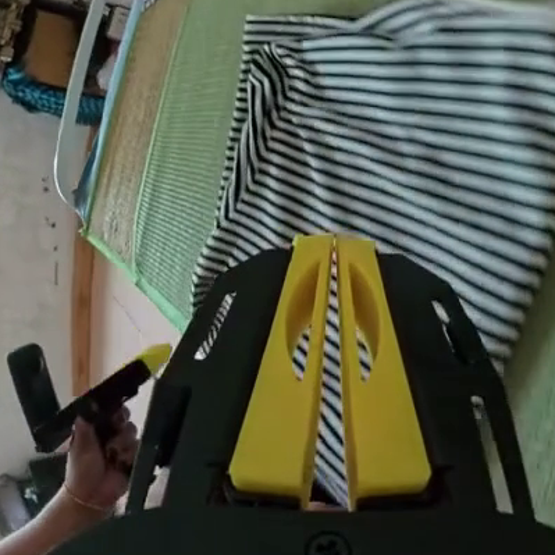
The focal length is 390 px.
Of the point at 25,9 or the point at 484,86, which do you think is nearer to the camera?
the point at 484,86

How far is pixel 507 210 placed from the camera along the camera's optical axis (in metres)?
0.228

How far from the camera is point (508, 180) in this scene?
0.740 ft

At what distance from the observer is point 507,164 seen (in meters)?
0.225

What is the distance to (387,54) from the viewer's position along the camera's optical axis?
11.42 inches

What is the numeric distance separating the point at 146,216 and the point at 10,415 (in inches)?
158.92

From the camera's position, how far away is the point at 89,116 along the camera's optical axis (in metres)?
2.553

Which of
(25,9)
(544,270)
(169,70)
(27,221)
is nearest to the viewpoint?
(544,270)

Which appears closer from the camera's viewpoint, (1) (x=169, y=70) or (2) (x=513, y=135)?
(2) (x=513, y=135)

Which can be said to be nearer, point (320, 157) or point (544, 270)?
point (544, 270)

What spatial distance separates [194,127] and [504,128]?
0.487 meters

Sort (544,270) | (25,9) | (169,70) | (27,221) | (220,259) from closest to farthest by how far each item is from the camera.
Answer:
(544,270) < (220,259) < (169,70) < (25,9) < (27,221)

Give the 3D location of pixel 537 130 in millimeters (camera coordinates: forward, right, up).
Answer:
(204, 167, 95)

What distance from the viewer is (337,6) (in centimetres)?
35.8

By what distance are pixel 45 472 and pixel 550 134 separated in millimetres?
4876

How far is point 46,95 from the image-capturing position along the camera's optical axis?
7.391 feet

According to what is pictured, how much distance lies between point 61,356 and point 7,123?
226.7cm

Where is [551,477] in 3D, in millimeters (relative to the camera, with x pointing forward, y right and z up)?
(203, 180, -140)

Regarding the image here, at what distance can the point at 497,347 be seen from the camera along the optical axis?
0.757ft

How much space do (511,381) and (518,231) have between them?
0.103 meters

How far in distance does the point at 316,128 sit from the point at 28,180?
3498 mm

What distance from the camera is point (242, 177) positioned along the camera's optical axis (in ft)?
1.472

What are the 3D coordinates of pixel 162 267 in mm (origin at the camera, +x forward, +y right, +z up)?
(649, -196, 15)
